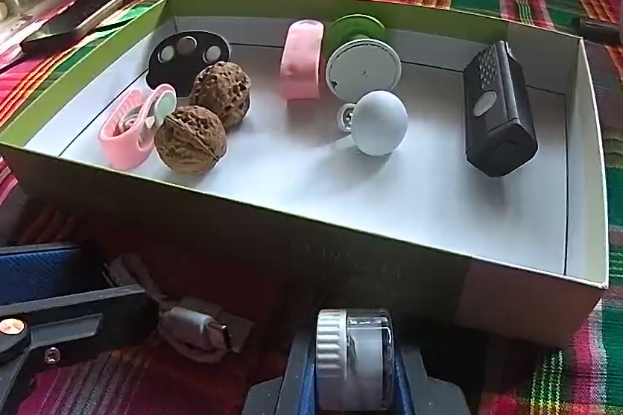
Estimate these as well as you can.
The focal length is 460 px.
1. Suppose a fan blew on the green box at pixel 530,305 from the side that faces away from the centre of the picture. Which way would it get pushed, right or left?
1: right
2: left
2
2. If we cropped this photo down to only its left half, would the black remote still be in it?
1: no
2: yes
1
